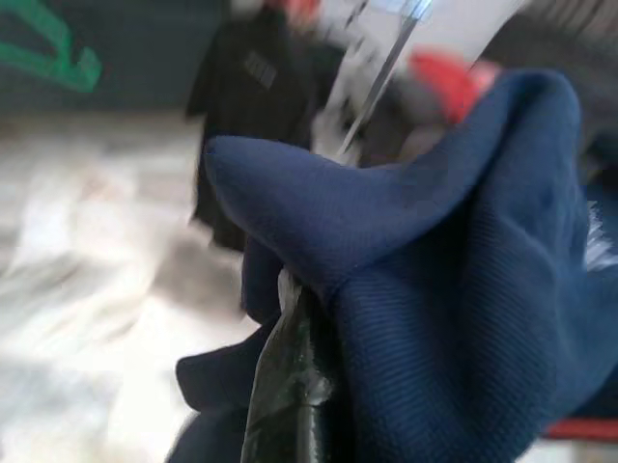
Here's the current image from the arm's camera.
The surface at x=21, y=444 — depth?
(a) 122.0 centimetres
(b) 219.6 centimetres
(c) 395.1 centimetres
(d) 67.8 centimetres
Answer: (d) 67.8 centimetres
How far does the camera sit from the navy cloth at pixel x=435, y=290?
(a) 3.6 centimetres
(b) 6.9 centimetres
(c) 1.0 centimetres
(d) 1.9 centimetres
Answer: (b) 6.9 centimetres
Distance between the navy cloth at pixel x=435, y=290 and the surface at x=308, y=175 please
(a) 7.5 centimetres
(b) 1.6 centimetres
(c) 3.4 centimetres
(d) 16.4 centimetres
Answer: (c) 3.4 centimetres
